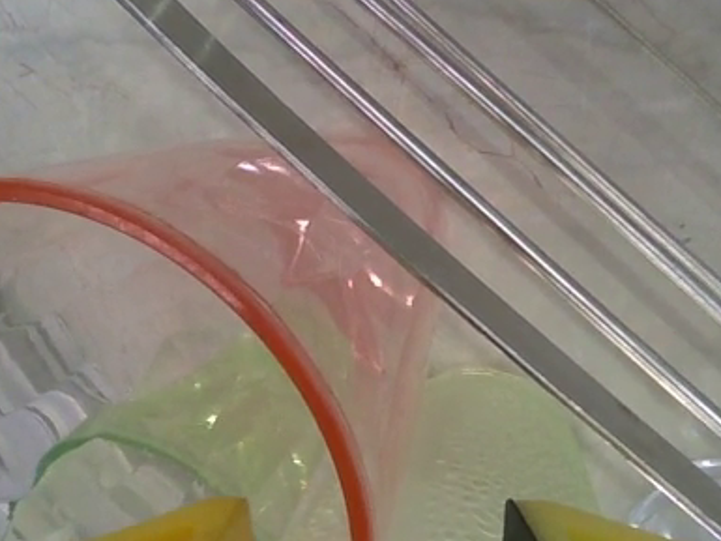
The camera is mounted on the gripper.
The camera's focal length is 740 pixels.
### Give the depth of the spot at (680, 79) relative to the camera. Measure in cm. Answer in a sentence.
The depth of the spot at (680, 79) is 18.4 centimeters.

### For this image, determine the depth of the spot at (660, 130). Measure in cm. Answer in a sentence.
The spot at (660, 130) is at a depth of 19.0 centimeters.

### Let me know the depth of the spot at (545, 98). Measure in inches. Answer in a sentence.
The camera sees the spot at (545, 98) at a depth of 7.7 inches.

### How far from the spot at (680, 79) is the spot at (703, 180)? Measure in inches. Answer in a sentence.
Measured point to point, the spot at (703, 180) and the spot at (680, 79) are 1.1 inches apart.

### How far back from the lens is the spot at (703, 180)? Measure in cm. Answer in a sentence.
Looking through the camera, the spot at (703, 180) is about 19.1 centimeters away.

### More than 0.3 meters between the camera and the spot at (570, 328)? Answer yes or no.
no

